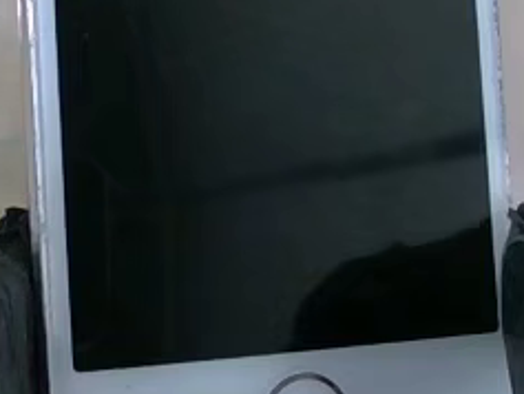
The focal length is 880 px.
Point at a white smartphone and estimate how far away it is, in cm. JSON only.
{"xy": [255, 14], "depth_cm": 9.5}
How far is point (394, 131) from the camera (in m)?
0.10
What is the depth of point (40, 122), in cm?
9.1
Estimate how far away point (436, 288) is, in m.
0.10
